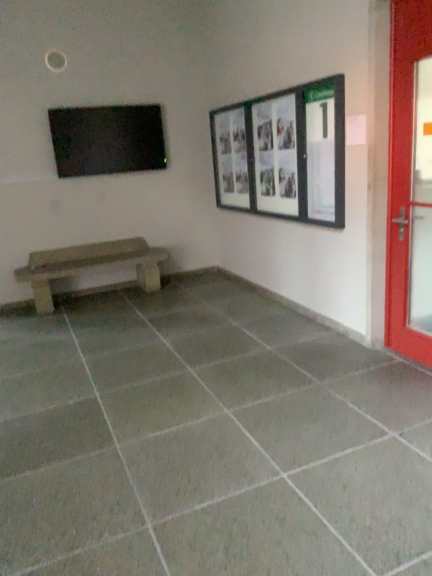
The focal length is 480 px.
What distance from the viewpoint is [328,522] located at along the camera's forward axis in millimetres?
2045

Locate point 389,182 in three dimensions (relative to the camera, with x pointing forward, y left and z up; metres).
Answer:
(3.29, -1.20, 0.68)

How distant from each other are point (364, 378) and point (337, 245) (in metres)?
1.16

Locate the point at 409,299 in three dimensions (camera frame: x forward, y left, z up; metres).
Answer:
(3.37, -1.37, -0.12)

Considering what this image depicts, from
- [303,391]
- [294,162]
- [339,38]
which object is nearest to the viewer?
[303,391]

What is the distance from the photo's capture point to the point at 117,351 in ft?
13.3

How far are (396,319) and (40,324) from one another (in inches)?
133

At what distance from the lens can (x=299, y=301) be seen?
4.59 meters

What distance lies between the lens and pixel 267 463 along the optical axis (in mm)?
2455

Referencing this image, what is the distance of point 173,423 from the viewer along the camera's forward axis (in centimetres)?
290

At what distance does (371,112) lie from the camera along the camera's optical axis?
3.24 meters

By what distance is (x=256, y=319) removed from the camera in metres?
4.47

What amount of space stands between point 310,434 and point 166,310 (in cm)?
256

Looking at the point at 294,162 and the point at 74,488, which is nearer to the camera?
the point at 74,488

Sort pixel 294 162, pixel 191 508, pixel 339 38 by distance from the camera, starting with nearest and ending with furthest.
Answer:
pixel 191 508 < pixel 339 38 < pixel 294 162

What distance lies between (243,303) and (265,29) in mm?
2576

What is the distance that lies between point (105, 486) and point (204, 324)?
2.23 meters

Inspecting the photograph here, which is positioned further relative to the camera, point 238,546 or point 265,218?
point 265,218

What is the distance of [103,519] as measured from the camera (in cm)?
216

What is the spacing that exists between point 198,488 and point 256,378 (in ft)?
3.82

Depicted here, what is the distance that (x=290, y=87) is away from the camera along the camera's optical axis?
408cm

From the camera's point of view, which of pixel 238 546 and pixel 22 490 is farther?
pixel 22 490

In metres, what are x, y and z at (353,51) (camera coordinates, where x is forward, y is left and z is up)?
(3.31, -0.96, 1.59)
